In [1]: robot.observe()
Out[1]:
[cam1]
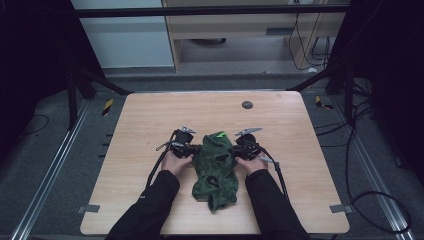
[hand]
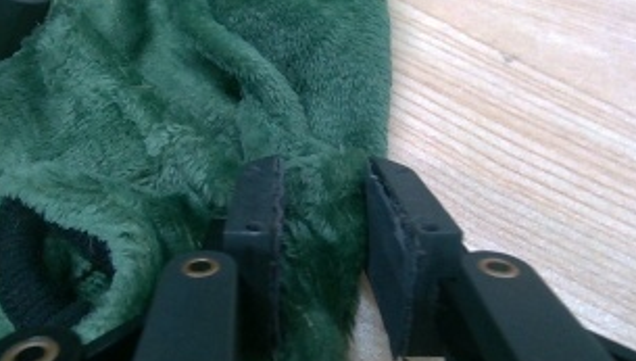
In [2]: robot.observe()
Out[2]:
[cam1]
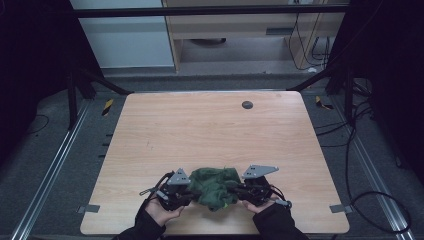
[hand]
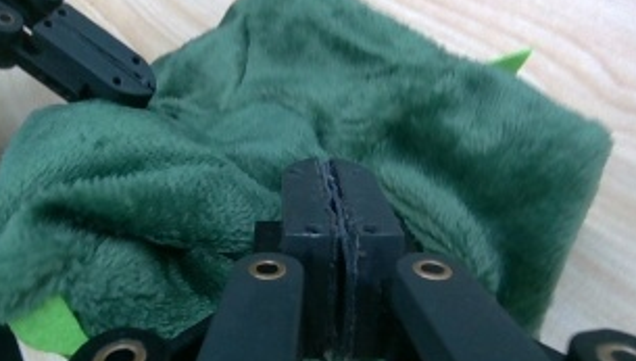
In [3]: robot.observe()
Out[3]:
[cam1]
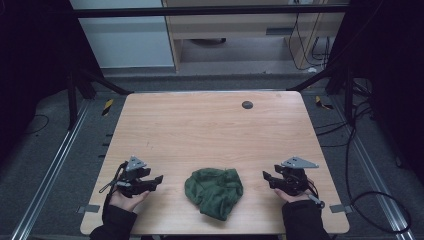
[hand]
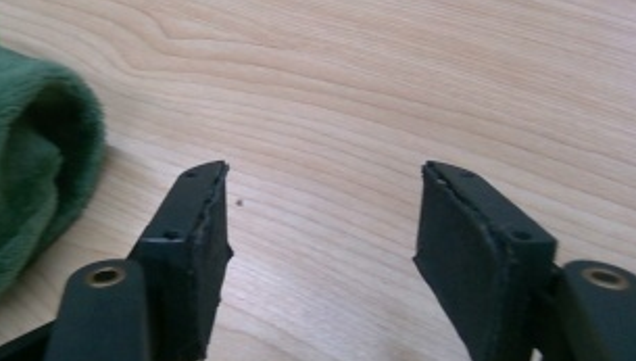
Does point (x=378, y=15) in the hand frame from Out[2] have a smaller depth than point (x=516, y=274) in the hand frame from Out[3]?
Nope.

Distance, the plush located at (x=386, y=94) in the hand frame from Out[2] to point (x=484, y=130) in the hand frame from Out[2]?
0.027 m.

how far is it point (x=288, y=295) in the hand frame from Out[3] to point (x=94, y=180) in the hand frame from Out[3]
0.091 m.

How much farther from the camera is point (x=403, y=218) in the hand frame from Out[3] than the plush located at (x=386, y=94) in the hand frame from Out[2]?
0.037 m.

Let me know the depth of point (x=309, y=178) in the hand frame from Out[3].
0.172 m.

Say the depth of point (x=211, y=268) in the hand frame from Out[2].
0.103 m.

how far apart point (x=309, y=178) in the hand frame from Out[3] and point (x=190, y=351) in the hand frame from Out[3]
0.104 m.

